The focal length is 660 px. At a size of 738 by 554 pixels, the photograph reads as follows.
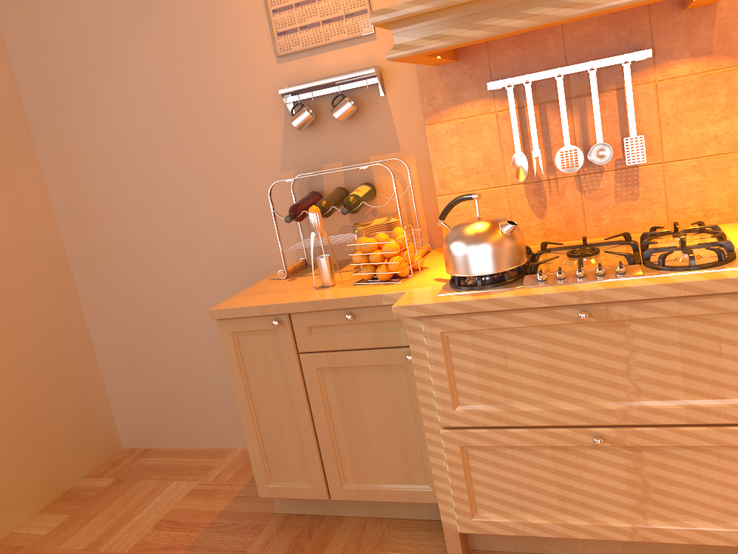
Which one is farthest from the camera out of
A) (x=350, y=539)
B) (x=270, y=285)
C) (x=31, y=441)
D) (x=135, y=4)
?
(x=31, y=441)

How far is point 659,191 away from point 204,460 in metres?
2.32

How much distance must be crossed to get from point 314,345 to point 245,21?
135 centimetres

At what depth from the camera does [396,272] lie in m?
2.13

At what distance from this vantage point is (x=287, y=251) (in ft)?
9.28

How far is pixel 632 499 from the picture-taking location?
182 centimetres

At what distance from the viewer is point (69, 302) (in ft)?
10.6

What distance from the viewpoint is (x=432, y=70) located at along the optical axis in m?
2.28

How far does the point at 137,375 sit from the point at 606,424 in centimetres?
237

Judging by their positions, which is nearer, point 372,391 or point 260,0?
point 372,391

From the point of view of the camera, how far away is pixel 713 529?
1762 mm

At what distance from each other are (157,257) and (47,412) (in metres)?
0.88

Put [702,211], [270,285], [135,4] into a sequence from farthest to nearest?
1. [135,4]
2. [270,285]
3. [702,211]

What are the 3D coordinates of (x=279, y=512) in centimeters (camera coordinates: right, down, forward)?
(-35, 92, 257)

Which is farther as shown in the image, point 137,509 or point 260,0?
point 137,509

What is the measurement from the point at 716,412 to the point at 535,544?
72 cm

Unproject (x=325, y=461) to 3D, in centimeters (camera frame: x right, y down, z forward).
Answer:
(-15, 65, 231)

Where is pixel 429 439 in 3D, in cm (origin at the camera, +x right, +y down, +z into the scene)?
(18, 50, 200)

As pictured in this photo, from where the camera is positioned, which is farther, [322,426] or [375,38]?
[375,38]

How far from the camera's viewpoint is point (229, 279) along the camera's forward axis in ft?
9.73

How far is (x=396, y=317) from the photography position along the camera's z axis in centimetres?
189

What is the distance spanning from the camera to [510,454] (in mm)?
1912

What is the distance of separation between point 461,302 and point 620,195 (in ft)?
2.52
